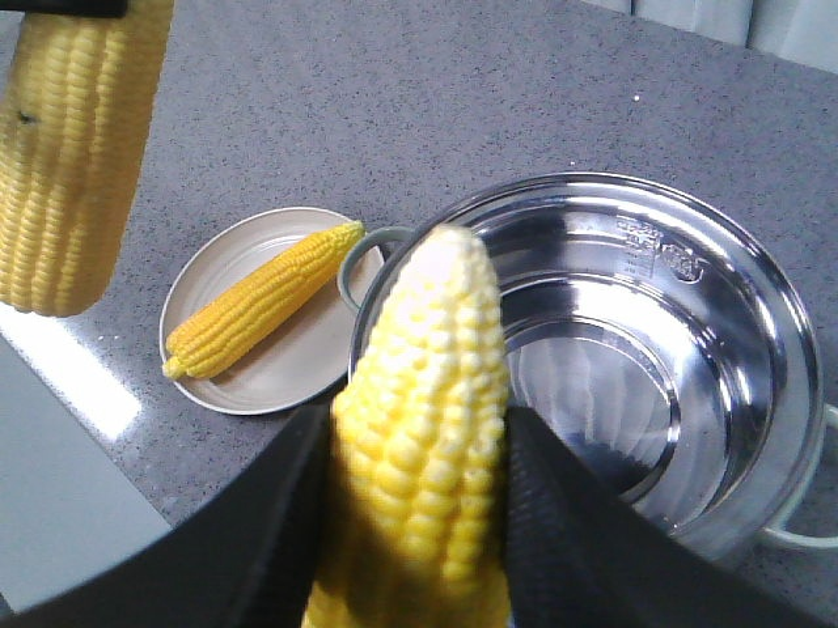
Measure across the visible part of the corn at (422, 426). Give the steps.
Actual size ≈ 2.9 cm
Edge pixels: (334, 426), (503, 426)
Apparent size = 503 - 334 = 169 px
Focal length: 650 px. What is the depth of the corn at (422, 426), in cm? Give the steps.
Distance = focal length * actual size / apparent size = 650 * 2.9 / 169 = 11.2 cm
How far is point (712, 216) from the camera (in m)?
0.333
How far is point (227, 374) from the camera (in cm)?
49.8
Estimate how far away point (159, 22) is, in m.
0.181
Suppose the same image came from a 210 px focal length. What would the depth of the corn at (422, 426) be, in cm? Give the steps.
Distance = focal length * actual size / apparent size = 210 * 2.9 / 169 = 3.6 cm
